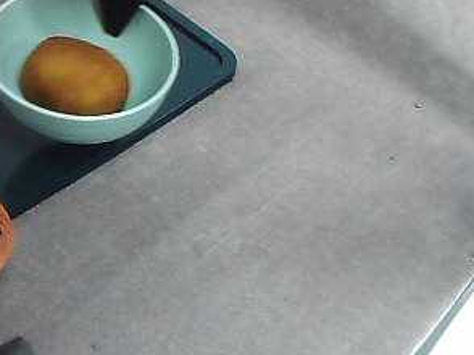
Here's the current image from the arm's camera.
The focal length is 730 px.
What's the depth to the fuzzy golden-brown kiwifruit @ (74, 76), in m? Roughly 0.509m.
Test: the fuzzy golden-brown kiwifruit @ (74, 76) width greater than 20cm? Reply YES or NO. NO
